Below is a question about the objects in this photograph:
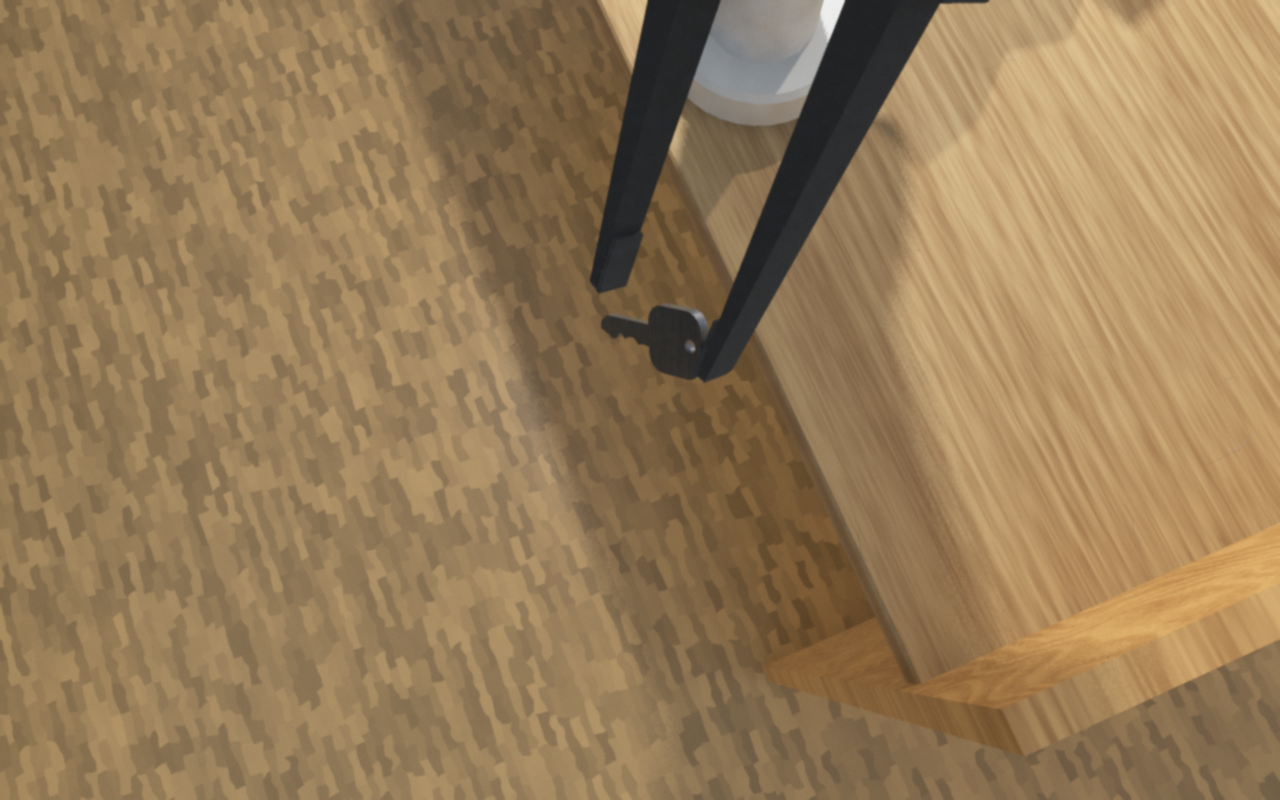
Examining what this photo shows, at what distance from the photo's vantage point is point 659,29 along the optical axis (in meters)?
0.264

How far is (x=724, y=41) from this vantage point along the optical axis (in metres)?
0.624

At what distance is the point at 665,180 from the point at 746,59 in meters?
0.791

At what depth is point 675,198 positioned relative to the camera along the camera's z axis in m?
1.407

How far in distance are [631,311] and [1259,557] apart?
0.941 meters

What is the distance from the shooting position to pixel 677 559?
1.287 m

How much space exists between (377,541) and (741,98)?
0.864 metres

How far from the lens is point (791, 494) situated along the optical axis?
130.6 centimetres

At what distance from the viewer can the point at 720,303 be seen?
1.370 metres

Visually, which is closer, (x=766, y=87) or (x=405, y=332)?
(x=766, y=87)

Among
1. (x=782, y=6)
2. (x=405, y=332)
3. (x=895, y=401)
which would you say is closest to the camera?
(x=782, y=6)

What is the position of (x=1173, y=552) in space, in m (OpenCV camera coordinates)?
(0.315, 0.090, 0.591)

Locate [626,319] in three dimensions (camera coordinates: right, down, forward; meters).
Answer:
(-0.004, -0.025, 0.314)

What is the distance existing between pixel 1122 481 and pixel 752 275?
0.432 m

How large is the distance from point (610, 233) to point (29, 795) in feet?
4.254

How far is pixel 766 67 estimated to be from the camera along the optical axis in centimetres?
63.0

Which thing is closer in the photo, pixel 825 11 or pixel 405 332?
pixel 825 11

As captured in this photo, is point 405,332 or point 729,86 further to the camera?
point 405,332

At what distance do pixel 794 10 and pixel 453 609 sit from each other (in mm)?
911

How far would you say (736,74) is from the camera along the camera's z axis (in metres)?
0.629

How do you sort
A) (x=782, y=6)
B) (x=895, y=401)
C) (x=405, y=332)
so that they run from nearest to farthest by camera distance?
(x=782, y=6), (x=895, y=401), (x=405, y=332)

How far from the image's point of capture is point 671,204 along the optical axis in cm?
140.5

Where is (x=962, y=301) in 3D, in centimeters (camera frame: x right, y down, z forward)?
(20.3, -6.2, 62.9)
